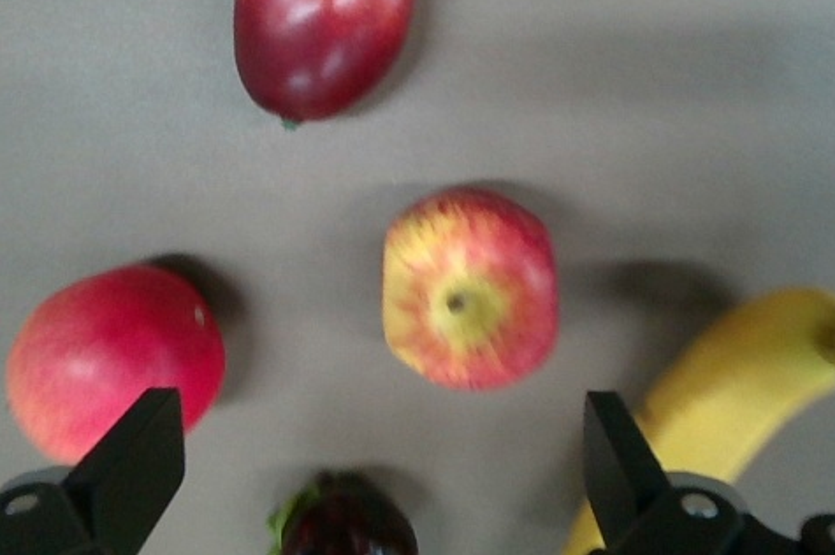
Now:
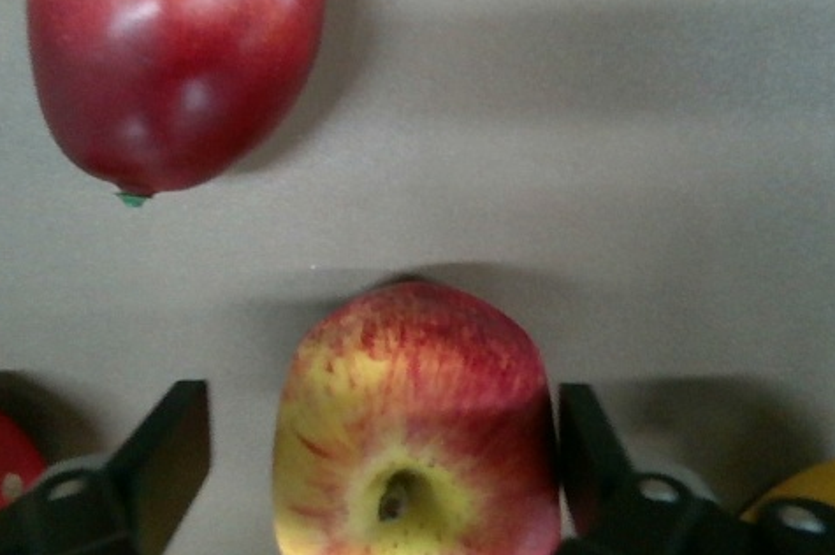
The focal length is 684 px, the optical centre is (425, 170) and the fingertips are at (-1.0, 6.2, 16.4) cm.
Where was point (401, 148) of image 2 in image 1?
[456, 102]
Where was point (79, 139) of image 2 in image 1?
[266, 86]
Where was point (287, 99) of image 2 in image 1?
[391, 62]
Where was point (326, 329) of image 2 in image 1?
[410, 209]
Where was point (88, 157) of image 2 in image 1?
[269, 97]
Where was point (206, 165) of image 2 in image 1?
[340, 104]
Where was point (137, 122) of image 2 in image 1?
[303, 74]
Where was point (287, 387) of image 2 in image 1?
[391, 240]
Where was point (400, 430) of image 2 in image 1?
[463, 258]
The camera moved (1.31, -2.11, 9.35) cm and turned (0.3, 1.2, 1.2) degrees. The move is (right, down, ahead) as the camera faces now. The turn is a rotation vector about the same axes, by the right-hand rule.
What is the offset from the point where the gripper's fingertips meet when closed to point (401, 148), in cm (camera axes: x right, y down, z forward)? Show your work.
Match in image 1: (456, 102)
Lens distortion: small
With the camera's turn undone = (456, 102) rotated by (-0.3, -1.2, -1.2) degrees = (440, 105)
Parallax in y = 105 - 148 = -43 px
Pixels from centre = 105 - 170 = -65 px
Depth = (focal length * move down - pixels from centre * move ahead) / parallax = (684 * (-2.11) - (-65) * 9.35) / (-43) = (-1443.24 - (-607.75)) / (-43) = -835.49 / (-43) = 19.4 cm
Right of the camera = (x - centre x) * depth / focal length = (401 - 425) * 19.4 / 684 = -0.7 cm
Down from the camera = (y - centre y) * depth / focal length = (148 - 170) * 19.4 / 684 = -0.6 cm
Offset = (right, down, depth) - fingertips = (-0.7, -0.6, 19.4) - (-1.0, 6.2, 16.4) = (0.3, -6.8, 3.0) cm
Between the fingers? no
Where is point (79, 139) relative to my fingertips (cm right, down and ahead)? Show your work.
Match in image 1: (266, 86)
Lens distortion: small
With the camera's turn undone = (266, 86) rotated by (-0.3, -1.2, -1.2) degrees = (249, 93)
Parallax in x = 249 - 79 = 170 px
Pixels from centre = 249 - 425 = -176 px
Depth = (focal length * move right - pixels from centre * move ahead) / parallax = (684 * 1.31 - (-176) * 9.35) / 170 = (896.04 - (-1645.6)) / 170 = 2541.64 / 170 = 15.0 cm
Right of the camera = (x - centre x) * depth / focal length = (79 - 425) * 15.0 / 684 = -7.6 cm
Down from the camera = (y - centre y) * depth / focal length = (139 - 170) * 15.0 / 684 = -0.7 cm
Offset = (right, down, depth) - fingertips = (-7.6, -0.7, 15.0) - (-1.0, 6.2, 16.4) = (-6.6, -6.9, -1.4) cm
Between the fingers? no
